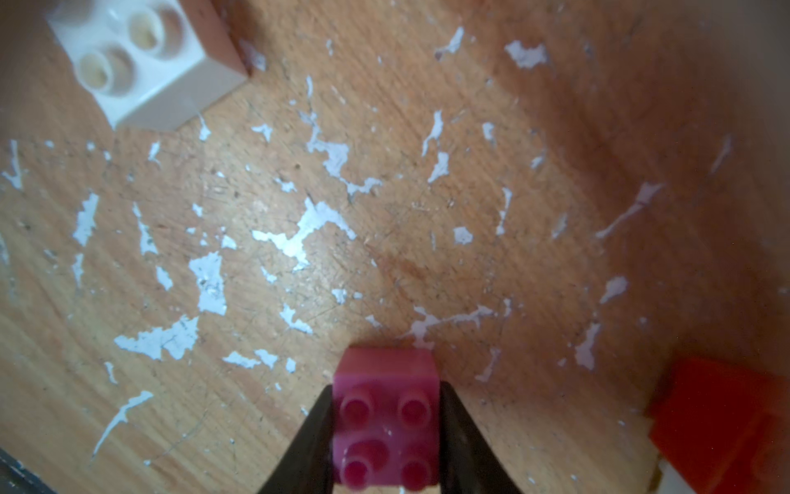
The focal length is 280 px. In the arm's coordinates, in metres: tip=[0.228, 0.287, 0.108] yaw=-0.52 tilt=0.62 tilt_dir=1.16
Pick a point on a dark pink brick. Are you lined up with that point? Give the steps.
Dark pink brick: pixel (386, 418)
Spot straight below the gripper: (388, 398)
Gap right in the image ≈ 0.000 m
Gap up in the image ≈ -0.002 m
Image right, in the arm's axes = (cos(yaw), sin(yaw)) = (cos(-0.52), sin(-0.52)) = (0.868, -0.497)
Image up, in the arm's axes = (-sin(yaw), cos(yaw)) = (0.497, 0.868)
Move = gap right · image right + gap up · image up = 0.000 · (0.868, -0.497) + (-0.002) · (0.497, 0.868) = (-0.001, -0.002) m
Goal = tip + move = (0.228, 0.287) + (-0.001, -0.002) = (0.227, 0.285) m
Length of the move = √((-0.001)² + (-0.002)²) = 0.002 m
Lined up (within 0.02 m)? 0.002 < 0.02, so yes
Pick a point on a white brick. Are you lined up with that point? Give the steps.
White brick: pixel (145, 64)
Spot straight below the gripper: (388, 398)
Gap right in the image ≈ -0.064 m
Gap up in the image ≈ 0.089 m
Image right, in the arm's axes = (cos(yaw), sin(yaw)) = (cos(-0.52), sin(-0.52)) = (0.868, -0.497)
Image up, in the arm's axes = (-sin(yaw), cos(yaw)) = (0.497, 0.868)
Move = gap right · image right + gap up · image up = -0.064 · (0.868, -0.497) + 0.089 · (0.497, 0.868) = (-0.011, 0.109) m
Goal = tip + move = (0.228, 0.287) + (-0.011, 0.109) = (0.217, 0.396) m
Length of the move = √((-0.011)² + 0.109²) = 0.110 m
Lined up (within 0.02 m)? 0.110 ≥ 0.02, so no
